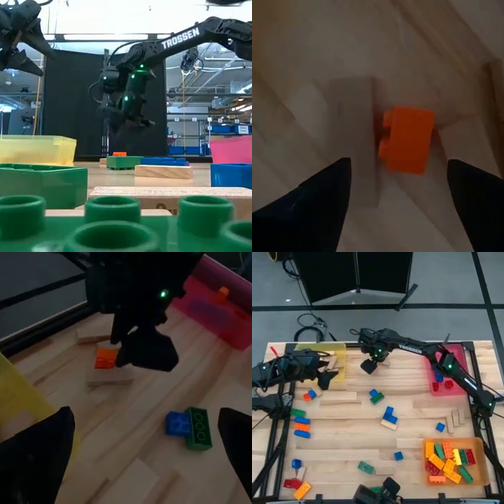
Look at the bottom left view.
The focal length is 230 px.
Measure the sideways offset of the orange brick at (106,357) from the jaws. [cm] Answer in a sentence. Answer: The left-right offset of the orange brick at (106,357) with respect to the end effector is 4.8 centimetres to the left.
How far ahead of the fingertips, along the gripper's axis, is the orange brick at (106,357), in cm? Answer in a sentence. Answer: The axial distance from the jaws to the orange brick at (106,357) is 26.8 centimetres.
